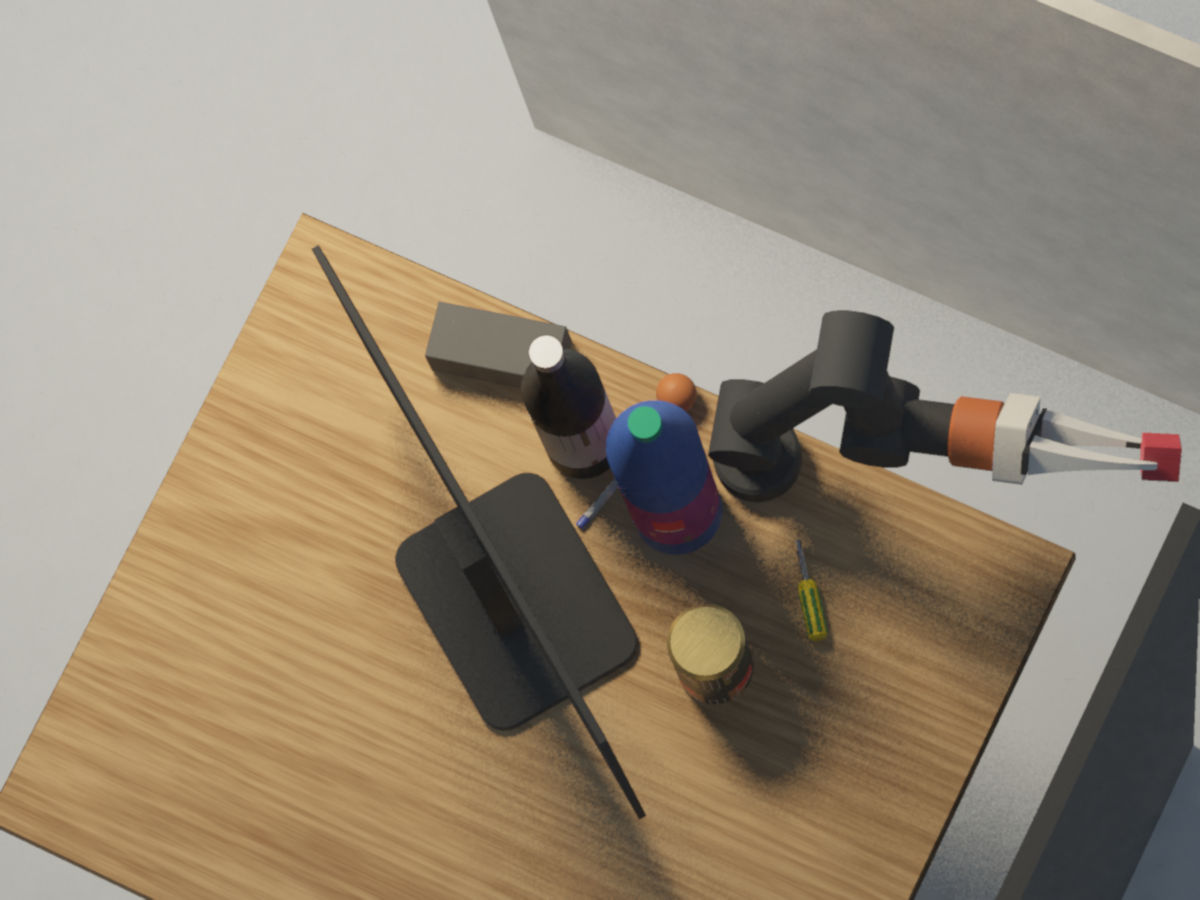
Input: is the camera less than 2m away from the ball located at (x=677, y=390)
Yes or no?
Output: no
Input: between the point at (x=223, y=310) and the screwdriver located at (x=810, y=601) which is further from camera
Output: Out of the point at (x=223, y=310) and the screwdriver located at (x=810, y=601), the one further from the camera is the point at (x=223, y=310).
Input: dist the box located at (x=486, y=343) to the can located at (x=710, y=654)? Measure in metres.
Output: Measured in 3D, the distance from the box located at (x=486, y=343) to the can located at (x=710, y=654) is 0.40m.
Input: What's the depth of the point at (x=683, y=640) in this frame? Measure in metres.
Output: By my estimate, the point at (x=683, y=640) is 4.40m from the camera.
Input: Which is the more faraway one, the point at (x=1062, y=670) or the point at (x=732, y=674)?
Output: Of the point at (x=1062, y=670) and the point at (x=732, y=674), the one farther from the camera is the point at (x=1062, y=670).
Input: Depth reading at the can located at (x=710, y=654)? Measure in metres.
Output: The depth of the can located at (x=710, y=654) is 4.40m.
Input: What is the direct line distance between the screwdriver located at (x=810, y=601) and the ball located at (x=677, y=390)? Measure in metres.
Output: The screwdriver located at (x=810, y=601) and the ball located at (x=677, y=390) sit about 0.24m from each other.
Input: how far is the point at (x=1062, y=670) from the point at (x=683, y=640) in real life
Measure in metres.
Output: The vector from the point at (x=683, y=640) to the point at (x=1062, y=670) has a length of 0.87m.
